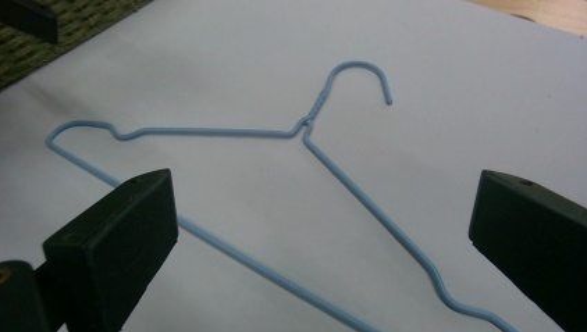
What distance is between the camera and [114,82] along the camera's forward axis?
0.293 meters

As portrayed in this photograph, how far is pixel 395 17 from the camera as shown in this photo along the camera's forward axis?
12.16 inches

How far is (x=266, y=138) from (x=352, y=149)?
0.069m

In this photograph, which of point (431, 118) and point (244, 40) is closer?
point (431, 118)

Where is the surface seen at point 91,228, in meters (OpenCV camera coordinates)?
(-0.041, 0.013, 0.061)

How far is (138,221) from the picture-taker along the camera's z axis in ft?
0.235

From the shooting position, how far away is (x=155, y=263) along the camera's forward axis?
0.079 metres

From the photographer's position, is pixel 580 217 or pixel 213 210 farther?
pixel 213 210

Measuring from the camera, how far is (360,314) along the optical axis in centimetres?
17.6

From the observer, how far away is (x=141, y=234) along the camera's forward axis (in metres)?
0.072

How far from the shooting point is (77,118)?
0.273 metres

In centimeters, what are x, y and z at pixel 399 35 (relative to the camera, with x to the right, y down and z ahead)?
(10.4, -12.8, 29.5)

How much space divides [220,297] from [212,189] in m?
0.077

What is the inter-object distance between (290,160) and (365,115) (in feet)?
0.241

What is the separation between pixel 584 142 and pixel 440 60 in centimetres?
12.4

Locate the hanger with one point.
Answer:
(305,132)

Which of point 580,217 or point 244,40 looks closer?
point 580,217

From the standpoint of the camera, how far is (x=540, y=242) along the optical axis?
0.072 meters
